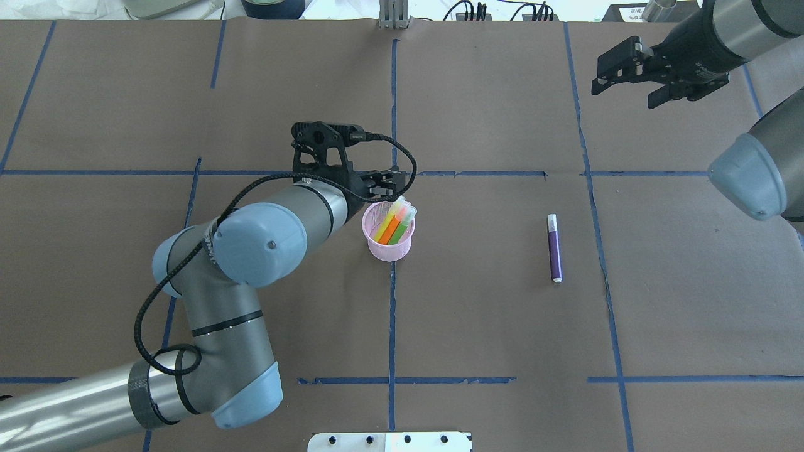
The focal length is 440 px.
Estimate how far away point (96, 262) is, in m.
0.822
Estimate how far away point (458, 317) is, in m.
0.797
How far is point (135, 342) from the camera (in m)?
0.773
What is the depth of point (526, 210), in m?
0.869
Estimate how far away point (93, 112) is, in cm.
93.9
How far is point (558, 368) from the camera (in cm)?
76.6
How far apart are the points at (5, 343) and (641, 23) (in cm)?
146.2
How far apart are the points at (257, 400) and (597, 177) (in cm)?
75.6
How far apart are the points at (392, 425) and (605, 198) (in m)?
0.592
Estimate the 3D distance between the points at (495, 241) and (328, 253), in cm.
32.3
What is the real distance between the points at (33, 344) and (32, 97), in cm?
54.1
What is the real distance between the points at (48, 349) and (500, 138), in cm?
93.0
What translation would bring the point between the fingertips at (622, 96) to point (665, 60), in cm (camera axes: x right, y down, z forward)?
-0.4, -0.9, -11.0
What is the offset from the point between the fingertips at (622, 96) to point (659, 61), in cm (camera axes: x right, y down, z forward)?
-1.1, -0.9, -11.0
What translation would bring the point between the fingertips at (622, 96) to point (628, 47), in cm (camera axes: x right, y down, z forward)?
-4.5, -2.7, -10.5
